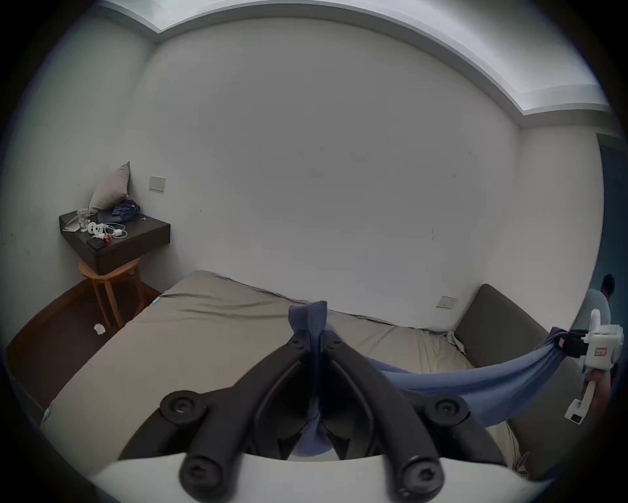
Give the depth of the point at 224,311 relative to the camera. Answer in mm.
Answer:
Approximately 821 millimetres.
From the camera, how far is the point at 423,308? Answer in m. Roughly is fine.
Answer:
Somewhere near 1.11 metres.
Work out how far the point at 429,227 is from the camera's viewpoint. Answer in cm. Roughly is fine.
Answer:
That's 94 centimetres.
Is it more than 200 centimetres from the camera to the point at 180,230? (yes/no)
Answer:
no
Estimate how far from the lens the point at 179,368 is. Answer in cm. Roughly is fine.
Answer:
46 centimetres or so.
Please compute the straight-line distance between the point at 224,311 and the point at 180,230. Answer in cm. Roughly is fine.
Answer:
Around 65 centimetres, point to point.
